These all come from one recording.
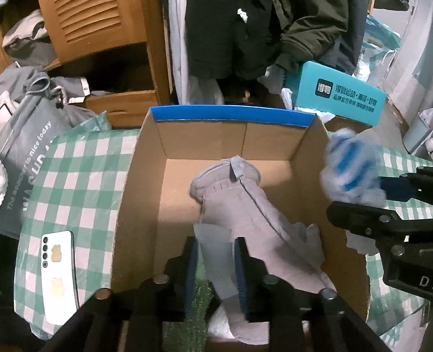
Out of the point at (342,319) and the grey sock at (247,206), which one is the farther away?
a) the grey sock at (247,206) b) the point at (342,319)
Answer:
a) the grey sock at (247,206)
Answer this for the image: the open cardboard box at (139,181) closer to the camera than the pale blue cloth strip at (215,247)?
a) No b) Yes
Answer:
a) No
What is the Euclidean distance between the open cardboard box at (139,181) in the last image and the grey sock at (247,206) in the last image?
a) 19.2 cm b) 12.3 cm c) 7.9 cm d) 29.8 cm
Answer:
b) 12.3 cm
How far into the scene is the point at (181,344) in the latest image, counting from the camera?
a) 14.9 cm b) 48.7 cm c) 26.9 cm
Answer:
a) 14.9 cm
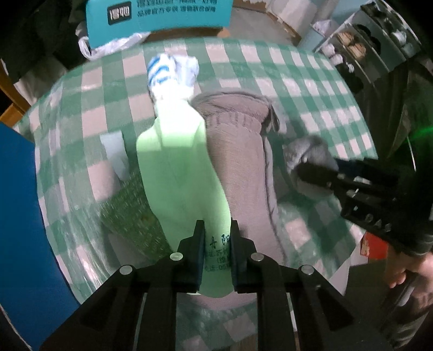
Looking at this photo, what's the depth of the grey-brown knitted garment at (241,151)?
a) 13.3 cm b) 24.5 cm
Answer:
a) 13.3 cm
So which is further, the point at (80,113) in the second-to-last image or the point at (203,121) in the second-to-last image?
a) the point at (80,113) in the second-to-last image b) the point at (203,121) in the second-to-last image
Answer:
a) the point at (80,113) in the second-to-last image
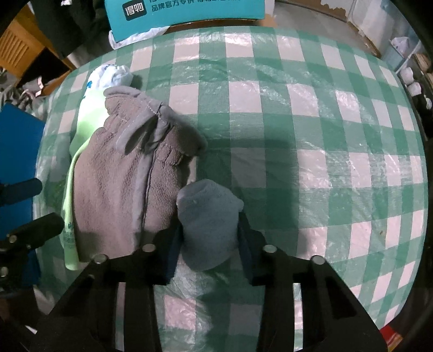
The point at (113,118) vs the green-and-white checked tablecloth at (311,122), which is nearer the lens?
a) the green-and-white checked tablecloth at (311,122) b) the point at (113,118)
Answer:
b) the point at (113,118)
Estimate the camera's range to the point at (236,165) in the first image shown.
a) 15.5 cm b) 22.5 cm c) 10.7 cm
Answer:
b) 22.5 cm
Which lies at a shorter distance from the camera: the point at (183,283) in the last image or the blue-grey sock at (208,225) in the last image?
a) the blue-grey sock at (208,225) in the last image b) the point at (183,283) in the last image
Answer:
a) the blue-grey sock at (208,225) in the last image
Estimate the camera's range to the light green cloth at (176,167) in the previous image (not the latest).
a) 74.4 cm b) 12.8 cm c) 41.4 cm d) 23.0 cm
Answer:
b) 12.8 cm
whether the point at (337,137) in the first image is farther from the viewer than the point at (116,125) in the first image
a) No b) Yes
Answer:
a) No
